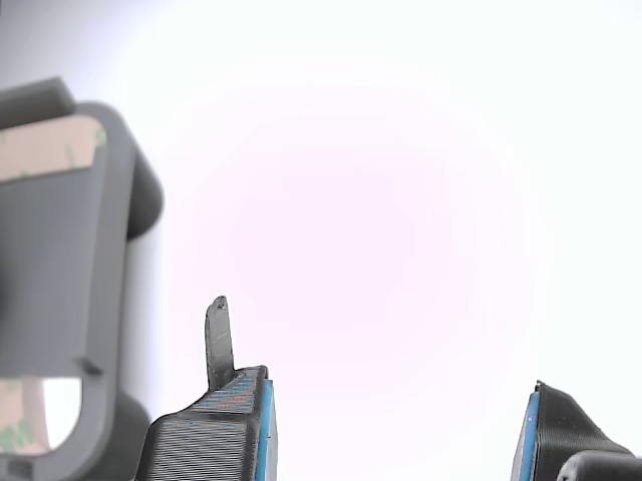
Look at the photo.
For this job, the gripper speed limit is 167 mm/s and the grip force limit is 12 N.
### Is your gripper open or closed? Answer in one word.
Open

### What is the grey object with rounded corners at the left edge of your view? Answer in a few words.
A grey plastic holder or fixture

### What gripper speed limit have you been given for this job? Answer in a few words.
167 mm/s

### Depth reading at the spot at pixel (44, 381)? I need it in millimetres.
241

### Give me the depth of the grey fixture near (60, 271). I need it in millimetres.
260

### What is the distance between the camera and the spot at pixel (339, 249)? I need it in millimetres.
294

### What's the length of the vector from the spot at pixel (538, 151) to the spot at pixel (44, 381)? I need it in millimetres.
236

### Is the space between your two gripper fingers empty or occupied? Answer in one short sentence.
The space between the fingers is empty.

